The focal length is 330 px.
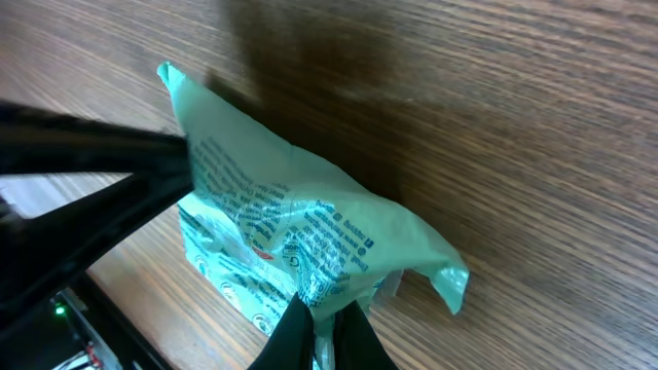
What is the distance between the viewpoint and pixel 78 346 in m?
0.325

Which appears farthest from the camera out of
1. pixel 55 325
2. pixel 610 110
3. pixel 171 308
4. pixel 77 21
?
pixel 55 325

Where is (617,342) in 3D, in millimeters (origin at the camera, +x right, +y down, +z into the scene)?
(70, 38, 80)

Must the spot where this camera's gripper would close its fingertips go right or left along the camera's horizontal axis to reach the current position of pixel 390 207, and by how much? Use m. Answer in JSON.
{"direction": "right", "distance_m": 0.017}

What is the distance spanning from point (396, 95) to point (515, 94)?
0.029m

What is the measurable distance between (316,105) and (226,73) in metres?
0.043

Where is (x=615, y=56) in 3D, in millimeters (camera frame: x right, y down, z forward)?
(55, -24, 63)

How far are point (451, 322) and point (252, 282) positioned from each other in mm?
68

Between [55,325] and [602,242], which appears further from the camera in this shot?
[55,325]

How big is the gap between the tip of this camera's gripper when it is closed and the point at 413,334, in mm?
42

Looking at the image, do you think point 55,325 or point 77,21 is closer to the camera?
point 77,21

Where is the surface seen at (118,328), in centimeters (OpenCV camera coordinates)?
(-20.7, 14.4, 33.0)

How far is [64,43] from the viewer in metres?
0.199

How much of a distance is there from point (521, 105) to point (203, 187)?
0.306 feet

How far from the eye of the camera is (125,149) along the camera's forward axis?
3.88 inches

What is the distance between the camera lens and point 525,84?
0.072 metres

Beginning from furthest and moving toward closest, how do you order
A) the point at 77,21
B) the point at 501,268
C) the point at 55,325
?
the point at 55,325, the point at 77,21, the point at 501,268

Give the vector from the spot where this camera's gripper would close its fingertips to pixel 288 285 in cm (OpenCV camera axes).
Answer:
(-1.1, -0.5, 0.5)

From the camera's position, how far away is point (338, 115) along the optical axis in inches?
4.07

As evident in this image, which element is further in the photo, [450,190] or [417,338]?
[417,338]

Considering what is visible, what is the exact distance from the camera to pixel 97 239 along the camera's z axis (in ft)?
0.339

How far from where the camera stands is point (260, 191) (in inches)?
3.76

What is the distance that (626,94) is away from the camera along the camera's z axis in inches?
2.50

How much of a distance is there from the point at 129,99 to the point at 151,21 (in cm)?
5.3

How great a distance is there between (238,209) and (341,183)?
0.104ft

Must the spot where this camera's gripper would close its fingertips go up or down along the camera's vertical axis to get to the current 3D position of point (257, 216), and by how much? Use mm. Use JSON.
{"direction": "up", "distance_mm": 26}

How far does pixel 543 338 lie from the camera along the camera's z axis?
0.295 feet
